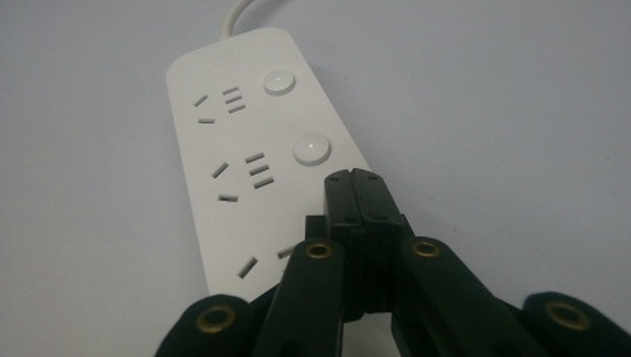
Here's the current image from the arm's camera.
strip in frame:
Yes
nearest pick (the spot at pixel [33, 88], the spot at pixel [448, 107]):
The spot at pixel [448, 107]
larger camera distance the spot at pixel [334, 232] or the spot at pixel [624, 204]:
The spot at pixel [624, 204]
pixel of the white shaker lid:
No white shaker lid in view
